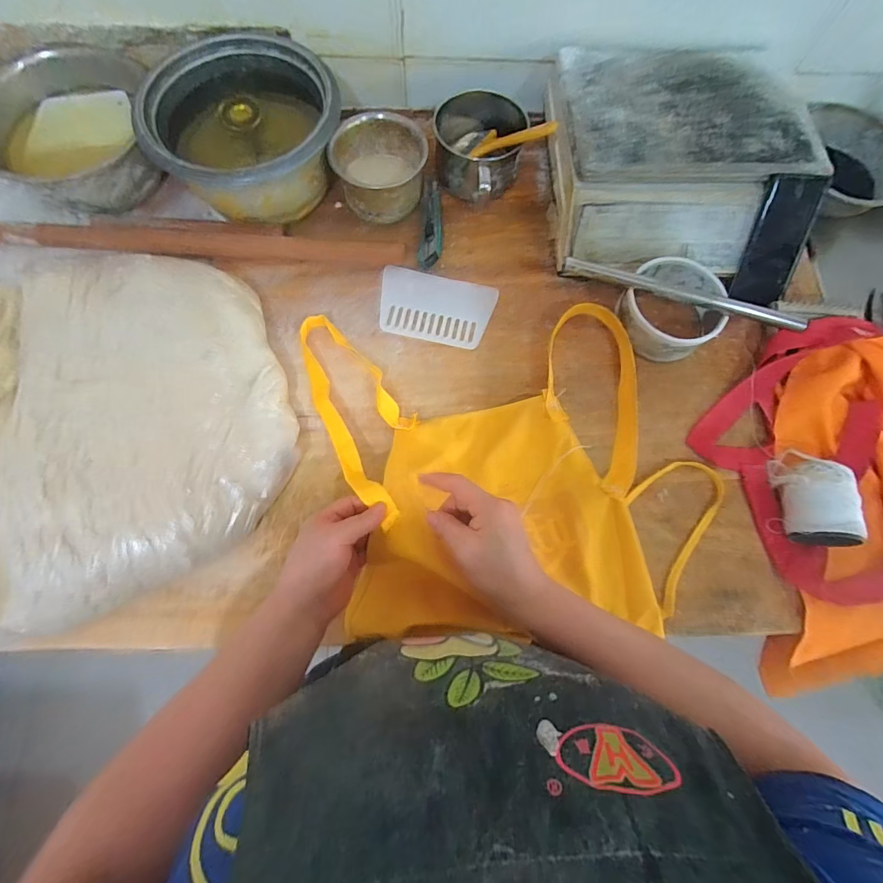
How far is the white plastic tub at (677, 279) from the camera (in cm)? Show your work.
Edges: (617, 315), (728, 315)
Physical size across the view ≈ 15.0 cm
Size in the image = 728 - 617 = 111 px
Focal length ≈ 430 px
Distance from the camera = focal length · physical size / size in the image = 430 · 15.0 / 111 = 58.1 cm
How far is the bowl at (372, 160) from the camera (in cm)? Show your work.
Edges: (377, 110), (377, 224)
Physical size across the view ≈ 16.0 cm
Size in the image = 224 - 110 = 114 px
Distance from the camera = focal length · physical size / size in the image = 430 · 16.0 / 114 = 60.4 cm
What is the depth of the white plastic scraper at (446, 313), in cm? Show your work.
Edges: (379, 297), (489, 321)
Physical size across the view ≈ 15.6 cm
Size in the image = √((489 - 379)² + (321 - 297)²) = 113 px
Distance from the camera = focal length · physical size / size in the image = 430 · 15.6 / 113 = 59.4 cm
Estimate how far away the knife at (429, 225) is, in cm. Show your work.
Edges: (435, 179), (426, 271)
Physical size across the view ≈ 13.3 cm
Size in the image = √((435 - 426)² + (271 - 179)²) = 92 px
Distance from the camera = focal length · physical size / size in the image = 430 · 13.3 / 92 = 62.2 cm
